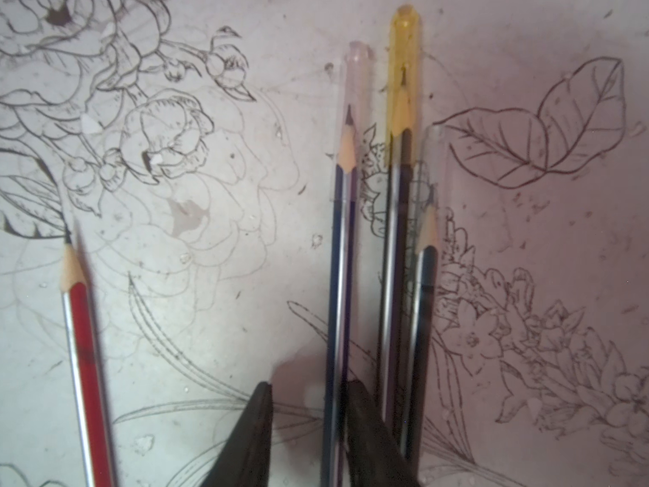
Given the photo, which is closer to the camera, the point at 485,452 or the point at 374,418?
the point at 374,418

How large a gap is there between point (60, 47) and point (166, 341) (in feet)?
0.331

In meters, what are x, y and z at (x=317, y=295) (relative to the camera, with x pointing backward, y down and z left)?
(-0.099, 0.016, 0.003)

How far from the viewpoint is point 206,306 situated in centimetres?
9.7

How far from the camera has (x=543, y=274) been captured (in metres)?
0.104

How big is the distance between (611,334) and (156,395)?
15.9cm

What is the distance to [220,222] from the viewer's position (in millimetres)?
96

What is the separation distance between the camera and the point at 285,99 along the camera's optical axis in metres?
0.096

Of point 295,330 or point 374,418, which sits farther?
point 295,330

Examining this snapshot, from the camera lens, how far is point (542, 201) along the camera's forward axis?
103 millimetres

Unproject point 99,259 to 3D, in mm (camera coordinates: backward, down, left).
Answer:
(-94, 5, 78)

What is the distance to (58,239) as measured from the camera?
0.093 meters

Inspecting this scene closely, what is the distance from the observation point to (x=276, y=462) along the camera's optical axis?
10.1cm

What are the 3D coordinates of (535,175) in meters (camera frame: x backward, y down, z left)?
(-0.102, -0.022, -0.072)

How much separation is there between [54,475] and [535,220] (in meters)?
0.186

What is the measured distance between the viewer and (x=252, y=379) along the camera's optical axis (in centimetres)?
9.9

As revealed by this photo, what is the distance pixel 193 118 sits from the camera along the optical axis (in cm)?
9.5

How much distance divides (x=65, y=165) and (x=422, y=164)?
121 mm

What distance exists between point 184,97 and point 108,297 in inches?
2.73
